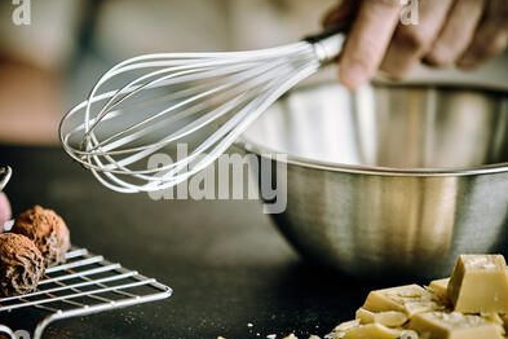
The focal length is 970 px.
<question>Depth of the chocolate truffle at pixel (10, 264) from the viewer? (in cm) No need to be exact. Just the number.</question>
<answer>45</answer>
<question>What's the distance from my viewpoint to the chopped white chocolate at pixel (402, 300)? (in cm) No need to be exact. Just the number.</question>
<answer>45</answer>
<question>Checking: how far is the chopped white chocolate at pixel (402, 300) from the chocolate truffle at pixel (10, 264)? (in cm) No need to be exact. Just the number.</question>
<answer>18</answer>
